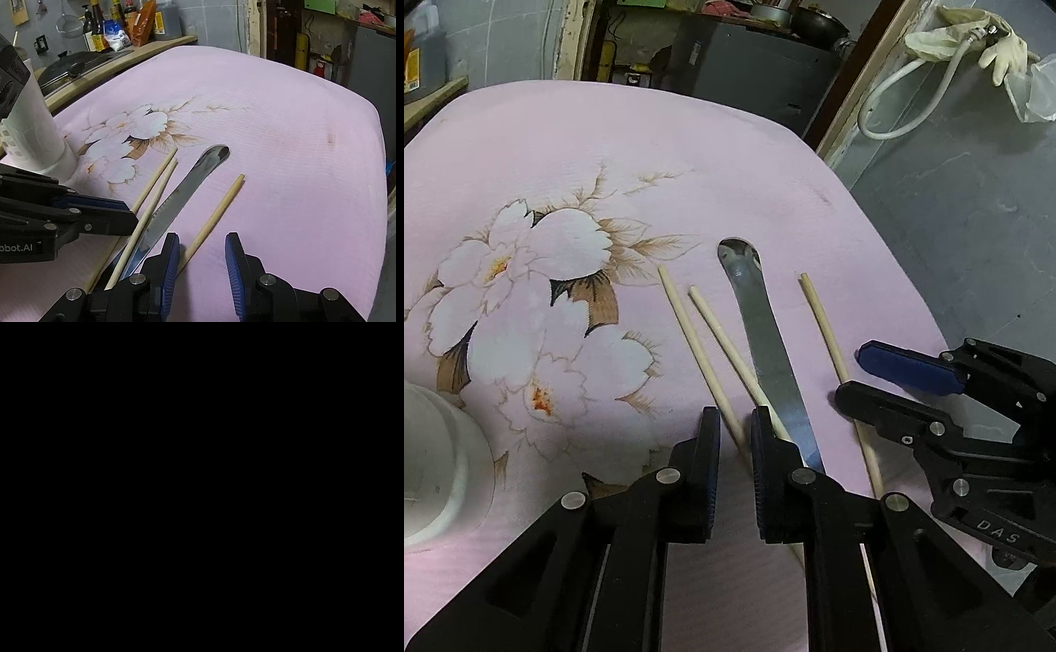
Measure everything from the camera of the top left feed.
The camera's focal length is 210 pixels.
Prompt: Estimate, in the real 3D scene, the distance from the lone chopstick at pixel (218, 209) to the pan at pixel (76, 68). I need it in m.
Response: 0.426 m

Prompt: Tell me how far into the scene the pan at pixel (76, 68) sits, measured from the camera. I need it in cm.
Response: 36.9 cm

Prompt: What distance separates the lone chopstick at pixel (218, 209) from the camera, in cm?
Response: 14.4 cm

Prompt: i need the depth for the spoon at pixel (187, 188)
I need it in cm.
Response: 16.5 cm

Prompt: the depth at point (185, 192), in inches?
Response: 6.4 in

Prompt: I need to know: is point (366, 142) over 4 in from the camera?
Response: yes

